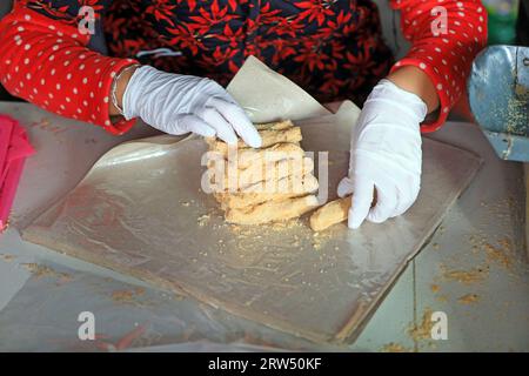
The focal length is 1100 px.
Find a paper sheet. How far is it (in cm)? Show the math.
Position in the image: (238, 260)
Edges: (40, 217), (428, 235)
Size in pixels = √((428 - 40)² + (235 - 217)²) = 388 px
Physical size ≈ 48.5 cm
Distance from the camera = focal length × physical size / size in pixels = 1100 × 48.5 / 388 = 137.5 cm
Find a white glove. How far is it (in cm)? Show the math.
Position in the image: (384, 155)
Edges: (372, 221), (397, 87)
Size in pixels = √((397 - 372)² + (221 - 87)²) = 136 px
Physical size ≈ 16.9 cm
Distance from the camera = focal length × physical size / size in pixels = 1100 × 16.9 / 136 = 136.7 cm
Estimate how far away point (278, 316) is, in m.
1.27
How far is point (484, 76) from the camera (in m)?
1.28
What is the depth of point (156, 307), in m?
1.30
